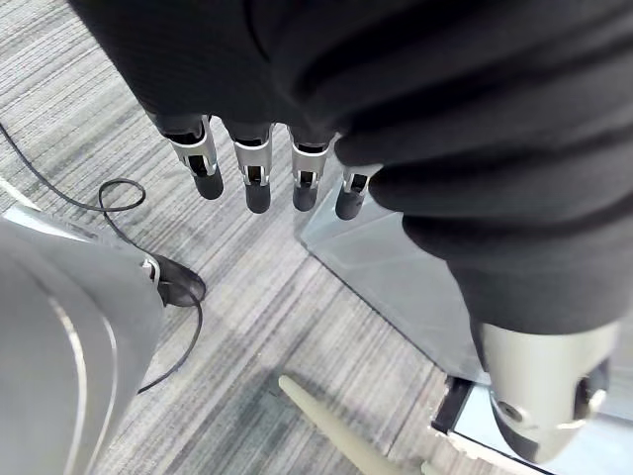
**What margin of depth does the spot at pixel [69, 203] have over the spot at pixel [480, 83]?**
0.428m

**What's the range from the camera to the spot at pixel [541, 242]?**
0.094m

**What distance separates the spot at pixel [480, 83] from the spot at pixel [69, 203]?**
0.630m

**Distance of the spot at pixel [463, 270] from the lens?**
0.120m

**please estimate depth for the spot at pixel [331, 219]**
0.577m

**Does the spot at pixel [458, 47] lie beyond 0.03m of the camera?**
Yes

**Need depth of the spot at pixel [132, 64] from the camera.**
0.094m

